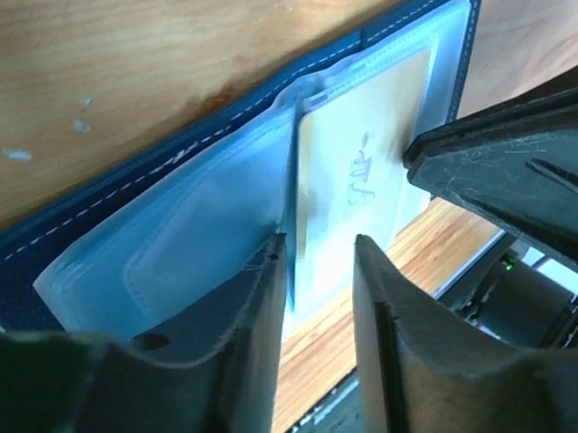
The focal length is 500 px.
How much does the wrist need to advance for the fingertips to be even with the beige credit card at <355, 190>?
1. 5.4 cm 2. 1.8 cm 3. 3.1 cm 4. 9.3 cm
2
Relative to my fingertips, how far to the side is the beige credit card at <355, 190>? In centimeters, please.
right by 1.2 cm
